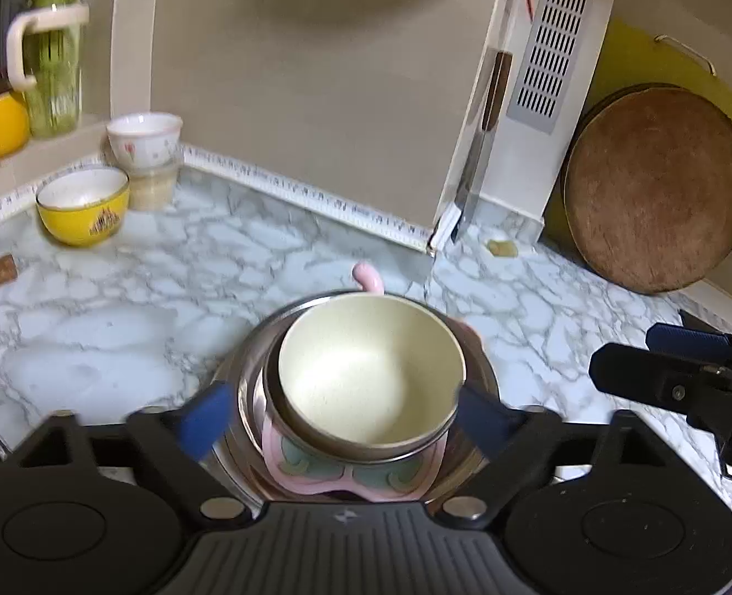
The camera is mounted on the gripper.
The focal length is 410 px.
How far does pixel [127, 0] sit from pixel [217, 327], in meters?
Roughly 0.503 m

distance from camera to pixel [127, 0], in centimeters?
Roughly 41.2 cm

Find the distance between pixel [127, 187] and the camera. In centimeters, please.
Roughly 45.3 cm

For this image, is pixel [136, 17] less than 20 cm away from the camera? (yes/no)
No

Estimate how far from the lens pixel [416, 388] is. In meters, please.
Roughly 0.283 m

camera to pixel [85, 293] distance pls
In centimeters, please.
Roughly 39.8 cm

